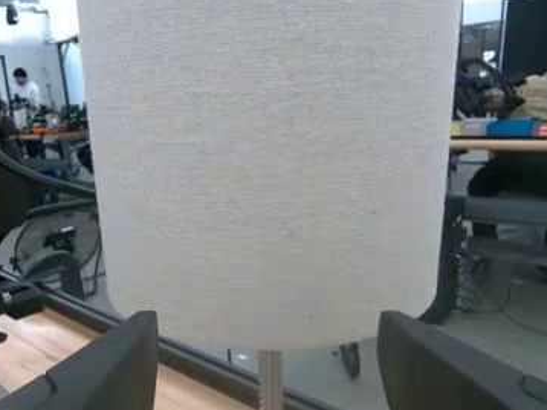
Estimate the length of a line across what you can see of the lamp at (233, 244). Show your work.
True size ≈ 13.3 cm
Edge pixels: (104, 244), (437, 244)
Apparent size = 437 - 104 = 333 px
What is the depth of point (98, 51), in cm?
18.1
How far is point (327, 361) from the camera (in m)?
1.938
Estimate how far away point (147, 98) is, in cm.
18.1
